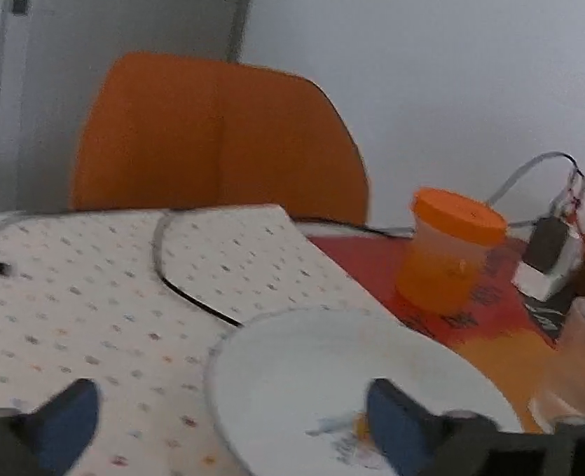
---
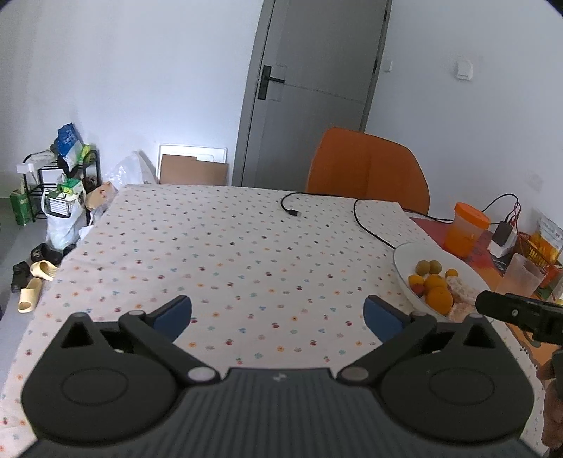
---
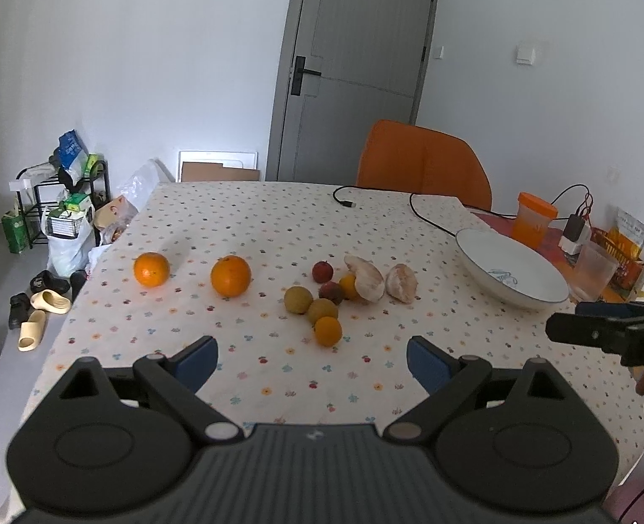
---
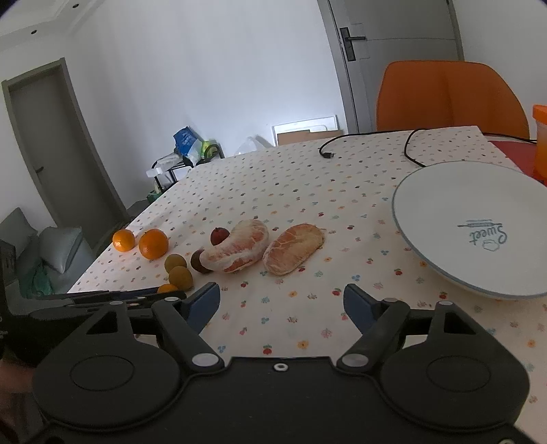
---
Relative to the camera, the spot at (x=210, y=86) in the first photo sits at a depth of 782 mm.
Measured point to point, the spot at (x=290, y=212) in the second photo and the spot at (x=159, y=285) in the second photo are 302 mm apart.
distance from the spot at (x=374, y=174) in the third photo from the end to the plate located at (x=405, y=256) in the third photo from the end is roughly 528 mm
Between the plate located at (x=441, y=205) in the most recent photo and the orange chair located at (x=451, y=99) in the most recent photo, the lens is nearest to the plate.
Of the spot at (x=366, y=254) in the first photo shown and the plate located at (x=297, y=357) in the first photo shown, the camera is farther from the spot at (x=366, y=254) in the first photo shown.
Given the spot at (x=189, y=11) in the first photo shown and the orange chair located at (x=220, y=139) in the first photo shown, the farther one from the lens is the spot at (x=189, y=11) in the first photo shown.
